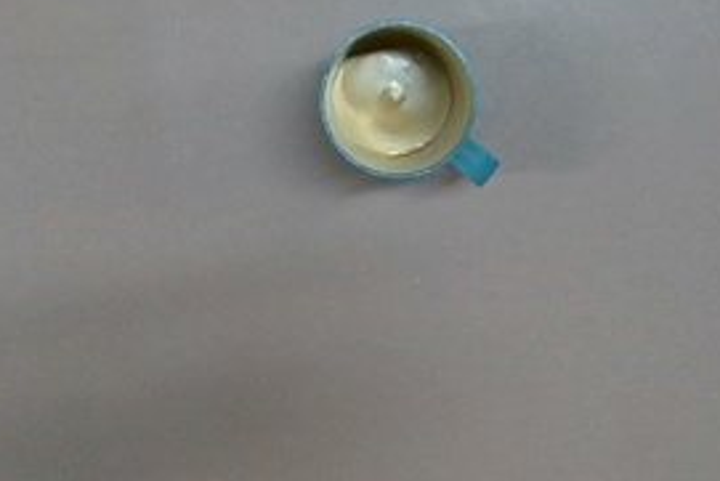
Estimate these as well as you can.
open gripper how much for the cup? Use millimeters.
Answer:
90 millimeters
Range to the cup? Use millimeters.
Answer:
636 millimeters
